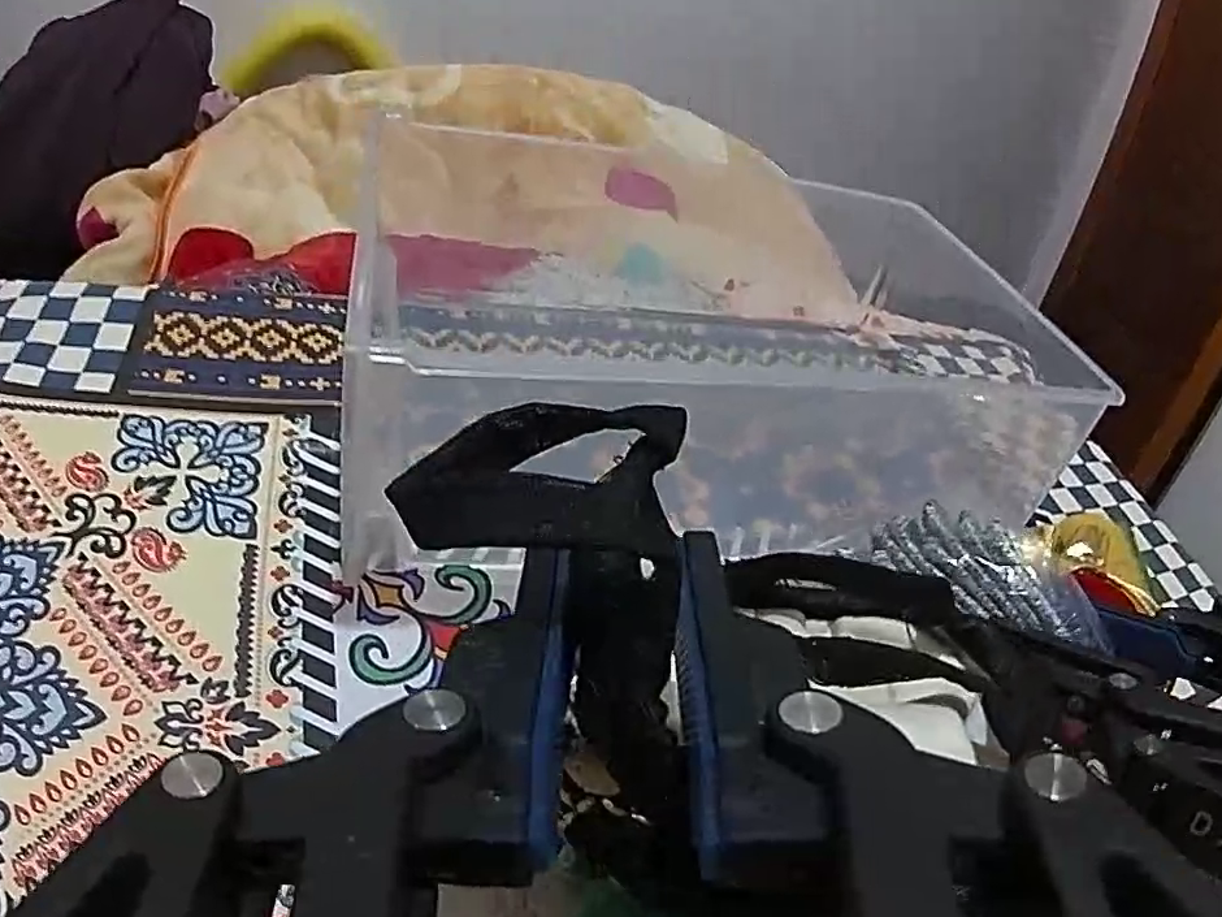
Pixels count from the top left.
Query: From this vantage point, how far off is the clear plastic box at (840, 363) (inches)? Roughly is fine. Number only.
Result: 15
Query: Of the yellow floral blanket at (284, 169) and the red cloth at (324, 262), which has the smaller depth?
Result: red cloth
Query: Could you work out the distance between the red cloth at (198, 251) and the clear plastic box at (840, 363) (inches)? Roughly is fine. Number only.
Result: 19
